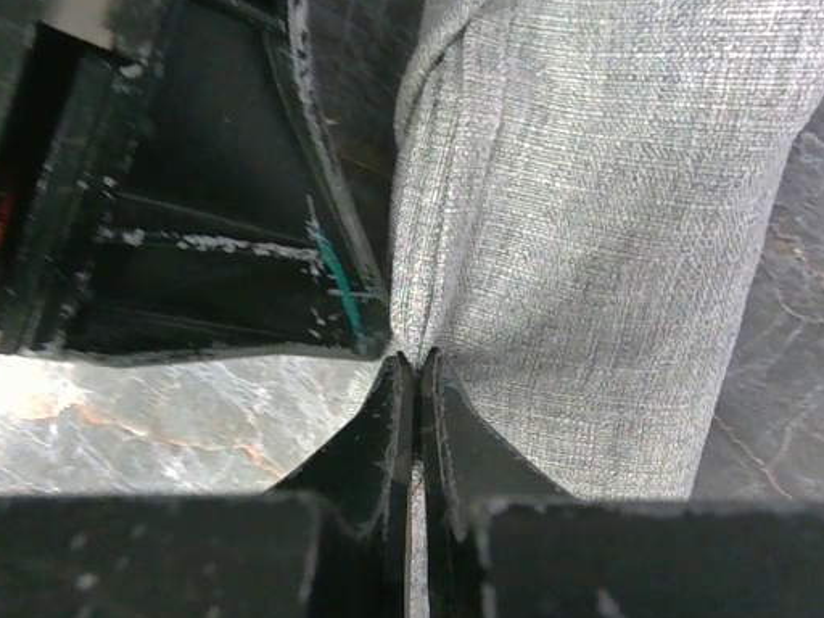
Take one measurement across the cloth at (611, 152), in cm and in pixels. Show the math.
True size ~ 8.7 cm
Edges: (404, 78), (769, 210)
Size in the image = sqrt((769 - 404)**2 + (210 - 78)**2) = 388 px
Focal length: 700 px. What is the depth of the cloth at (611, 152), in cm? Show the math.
Distance = focal length * true size / size in the image = 700 * 8.7 / 388 = 15.7 cm
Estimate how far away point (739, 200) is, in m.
0.154
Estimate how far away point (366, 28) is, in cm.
15.9
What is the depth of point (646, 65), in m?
0.150
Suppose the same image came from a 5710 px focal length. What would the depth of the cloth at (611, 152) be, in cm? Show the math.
Distance = focal length * true size / size in the image = 5710 * 8.7 / 388 = 128.0 cm
